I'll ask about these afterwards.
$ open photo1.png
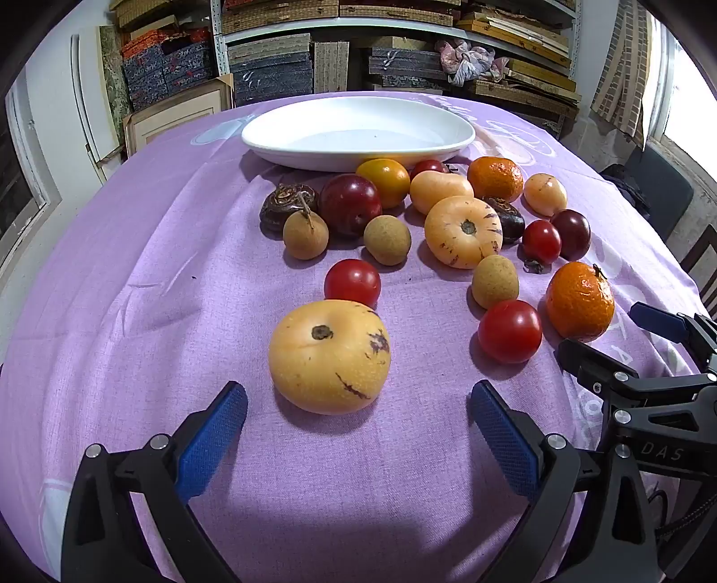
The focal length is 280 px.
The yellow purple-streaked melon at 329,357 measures 0.043 m across.
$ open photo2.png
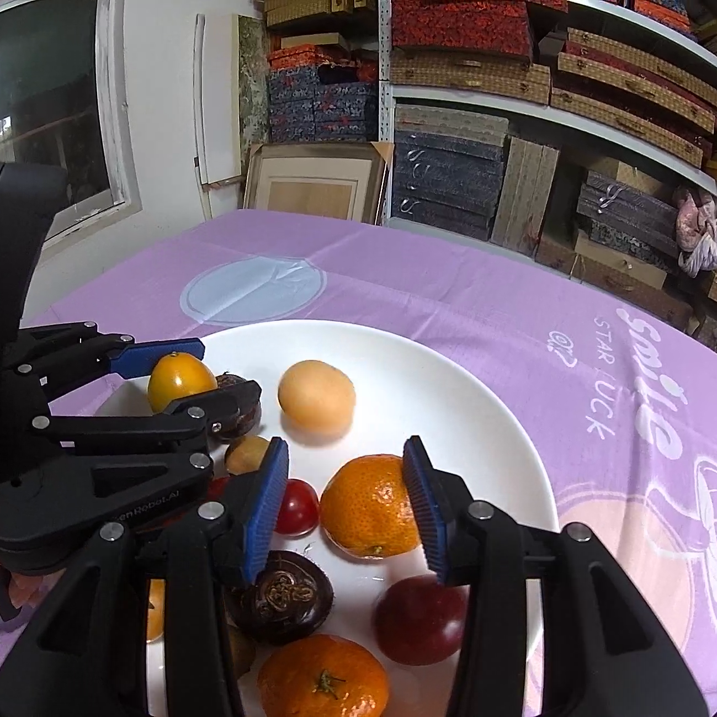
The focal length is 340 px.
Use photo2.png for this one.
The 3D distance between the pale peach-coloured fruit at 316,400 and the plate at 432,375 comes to 0.073 m.
